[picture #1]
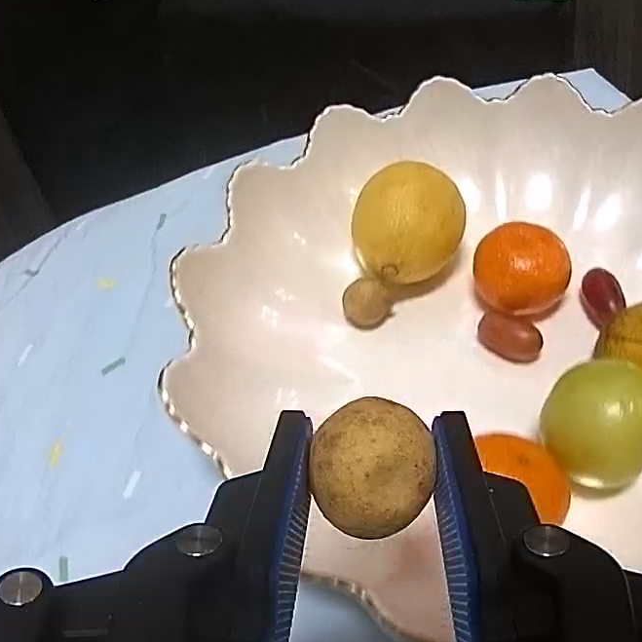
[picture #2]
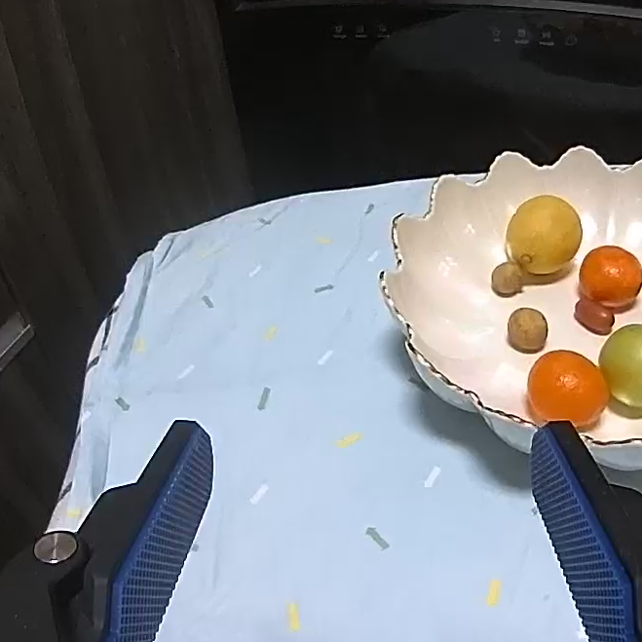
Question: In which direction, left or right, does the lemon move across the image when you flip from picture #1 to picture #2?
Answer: Right.

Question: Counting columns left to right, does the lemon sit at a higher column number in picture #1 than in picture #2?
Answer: No.

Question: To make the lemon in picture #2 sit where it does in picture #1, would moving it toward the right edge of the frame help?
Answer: No.

